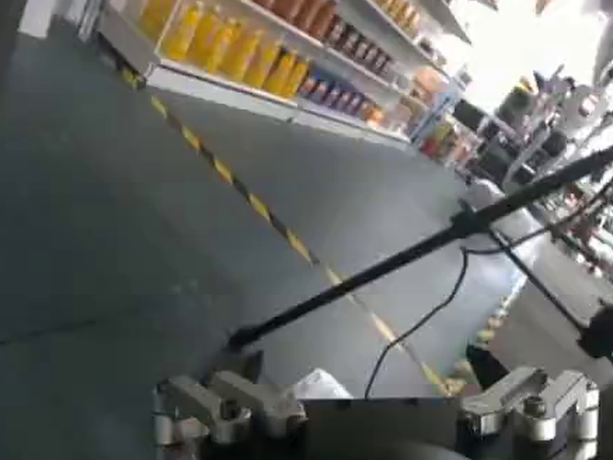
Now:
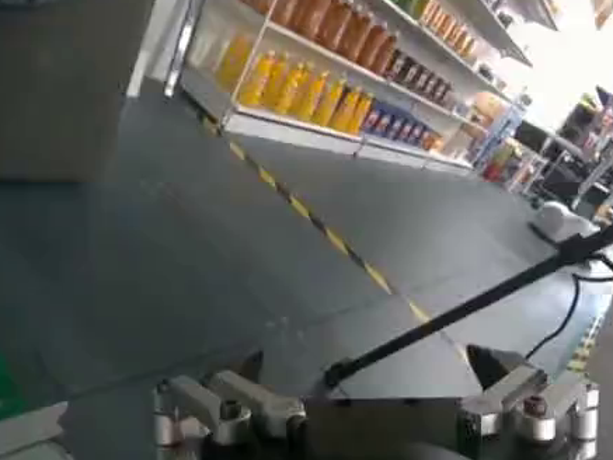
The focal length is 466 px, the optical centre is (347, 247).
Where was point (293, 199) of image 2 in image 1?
[217, 162]
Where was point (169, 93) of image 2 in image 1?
[83, 37]
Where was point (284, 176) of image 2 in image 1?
[209, 137]
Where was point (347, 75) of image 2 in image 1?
[283, 36]
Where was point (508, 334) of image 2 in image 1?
[421, 301]
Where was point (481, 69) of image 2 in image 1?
[422, 43]
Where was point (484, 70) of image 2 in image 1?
[425, 45]
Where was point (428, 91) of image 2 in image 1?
[368, 61]
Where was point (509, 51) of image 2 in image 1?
[450, 27]
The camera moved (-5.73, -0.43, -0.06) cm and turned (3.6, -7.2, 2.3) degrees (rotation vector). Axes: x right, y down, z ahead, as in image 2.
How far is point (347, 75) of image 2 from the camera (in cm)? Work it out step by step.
In image 1: (283, 36)
Lens distortion: small
Corrected for the turn = (283, 36) rotated by (-3.6, 7.2, -2.3) degrees = (335, 74)
Shift in x = 335 − 347 = -12 px
Pixels from centre = 335 − 347 = -12 px
Depth = (focal length × move right − pixels from centre × move ahead) / shift = (466 × (-5.73) − (-12) × (-0.06)) / (-12) = (-2670.18 − 0.72) / (-12) = -2670.9 / (-12) = 222.6 cm
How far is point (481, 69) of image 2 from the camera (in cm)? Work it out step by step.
In image 1: (422, 43)
Lens distortion: small
Corrected for the turn = (422, 43) rotated by (-3.6, 7.2, -2.3) degrees = (473, 68)
Shift in x = 473 − 481 = -8 px, too small to triangulate
Depth ≈ 327.0 cm
